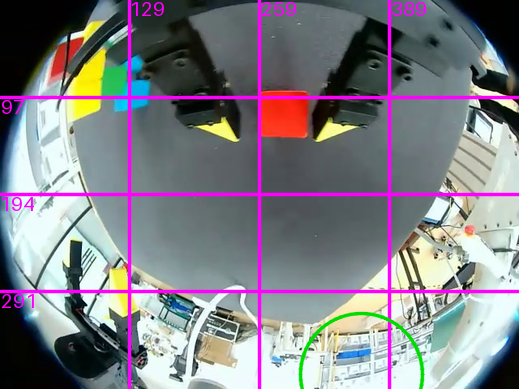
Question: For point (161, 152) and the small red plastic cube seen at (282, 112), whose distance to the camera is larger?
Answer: point (161, 152)

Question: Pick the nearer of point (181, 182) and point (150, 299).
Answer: point (181, 182)

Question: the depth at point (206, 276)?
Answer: 0.294m

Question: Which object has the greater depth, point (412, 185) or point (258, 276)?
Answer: point (258, 276)

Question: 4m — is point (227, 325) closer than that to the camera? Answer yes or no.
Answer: yes

